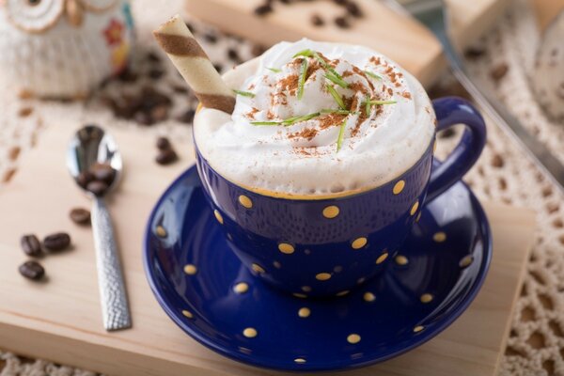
What would you say the width of the cup of coffee is? Tell me briefly. Maybe 98 mm.
What would you say the width of the striped wafer stick is? Tell me briefly. Maybe 13 mm.
The blue polka dot mug: how long? Tell me briefly. About 117 mm.
